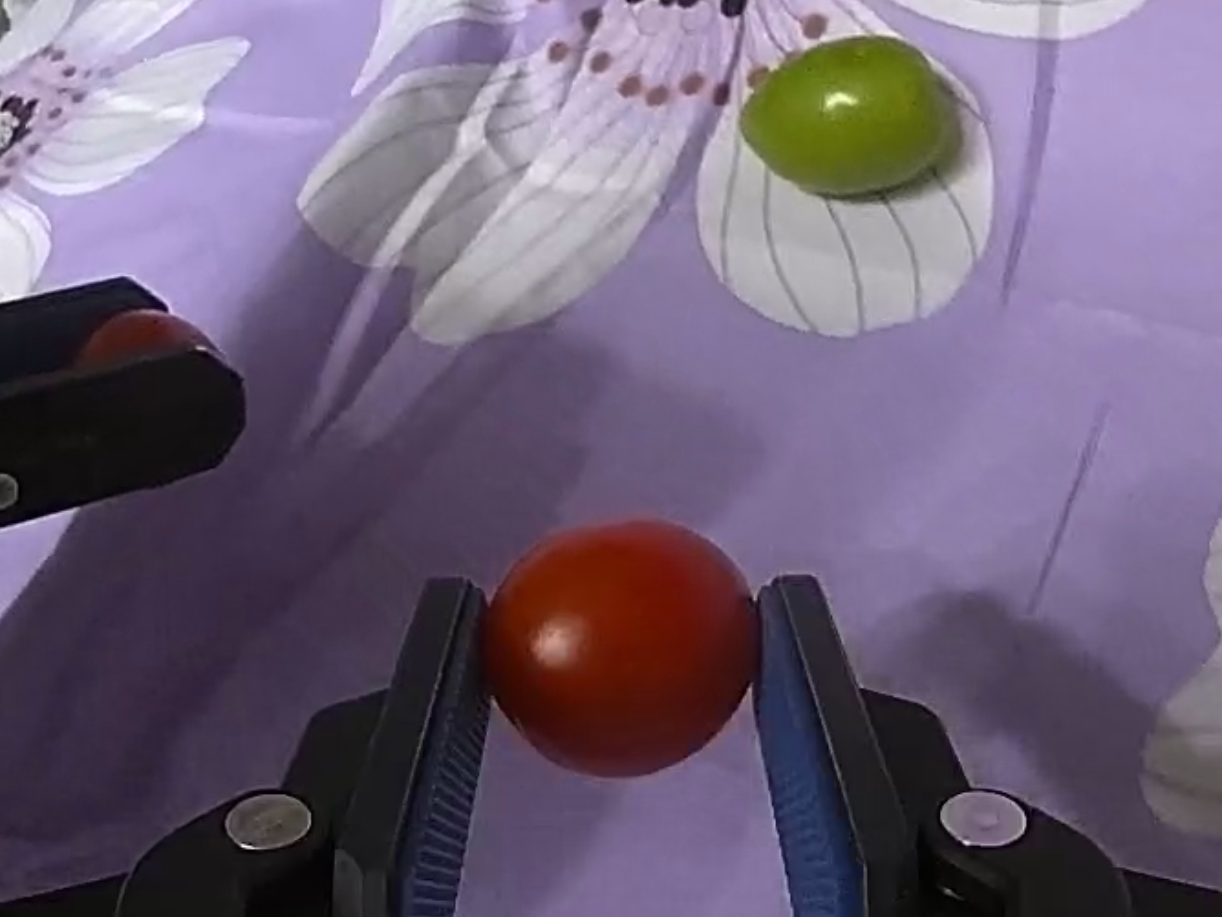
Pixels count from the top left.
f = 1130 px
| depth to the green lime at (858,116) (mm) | 229 |
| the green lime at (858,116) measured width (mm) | 42 |
